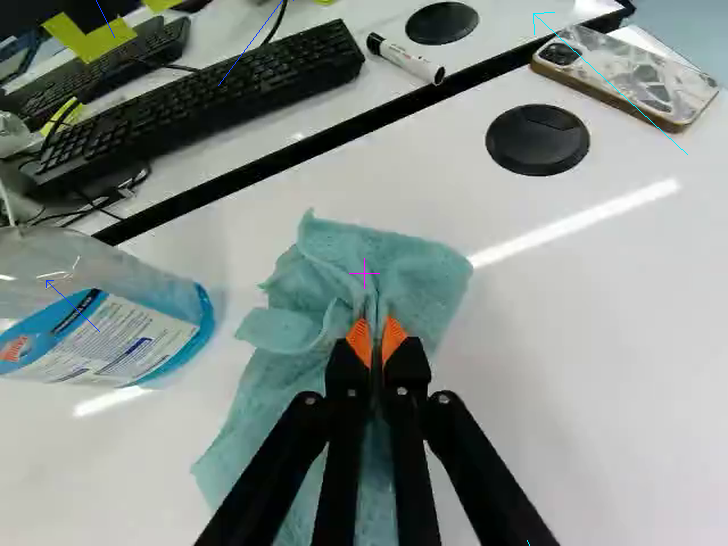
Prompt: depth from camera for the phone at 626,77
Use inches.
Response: approx. 9.8 inches

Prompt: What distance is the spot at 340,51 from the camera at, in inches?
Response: approx. 12.3 inches

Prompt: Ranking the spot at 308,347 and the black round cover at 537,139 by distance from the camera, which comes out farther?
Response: the black round cover at 537,139

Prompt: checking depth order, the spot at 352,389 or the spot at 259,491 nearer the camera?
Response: the spot at 259,491

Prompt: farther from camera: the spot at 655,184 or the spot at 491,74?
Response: the spot at 491,74

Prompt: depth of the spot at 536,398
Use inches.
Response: approx. 7.2 inches

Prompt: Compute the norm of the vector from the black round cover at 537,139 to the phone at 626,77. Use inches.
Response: approx. 4.2 inches

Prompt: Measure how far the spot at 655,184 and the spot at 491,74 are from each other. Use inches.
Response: approx. 8.1 inches

